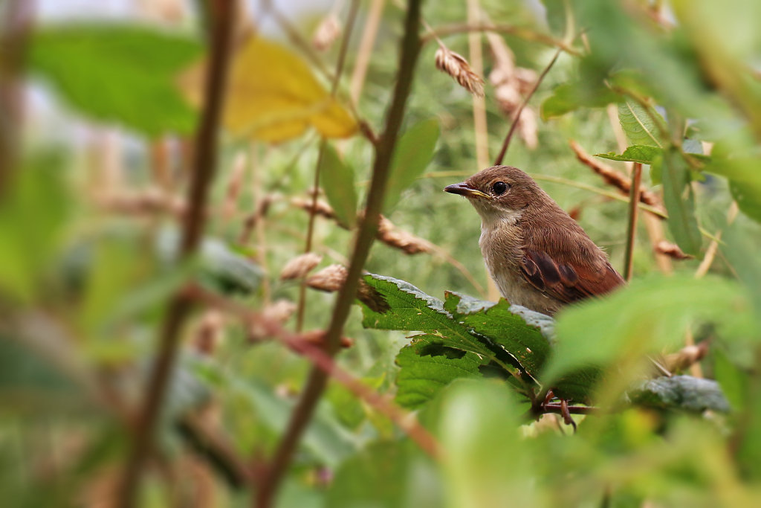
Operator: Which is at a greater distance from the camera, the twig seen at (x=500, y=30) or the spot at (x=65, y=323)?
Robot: the twig seen at (x=500, y=30)
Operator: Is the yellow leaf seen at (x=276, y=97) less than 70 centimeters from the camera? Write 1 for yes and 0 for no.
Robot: 1
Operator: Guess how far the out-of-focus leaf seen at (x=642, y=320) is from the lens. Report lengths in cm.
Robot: 42.9 centimeters
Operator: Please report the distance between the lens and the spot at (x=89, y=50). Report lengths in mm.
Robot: 404 millimeters
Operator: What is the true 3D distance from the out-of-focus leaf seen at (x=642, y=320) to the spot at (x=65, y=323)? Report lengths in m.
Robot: 0.212 meters
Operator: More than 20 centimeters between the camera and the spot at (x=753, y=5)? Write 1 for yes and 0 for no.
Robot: 1
